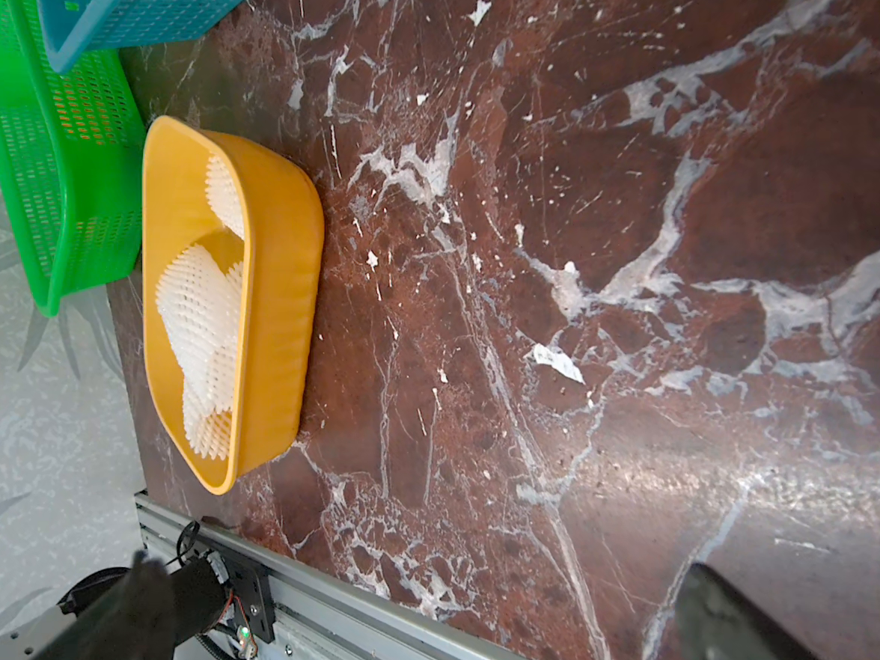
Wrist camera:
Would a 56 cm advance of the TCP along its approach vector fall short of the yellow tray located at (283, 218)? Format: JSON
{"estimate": false}
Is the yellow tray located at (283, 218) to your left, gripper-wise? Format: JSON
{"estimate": true}
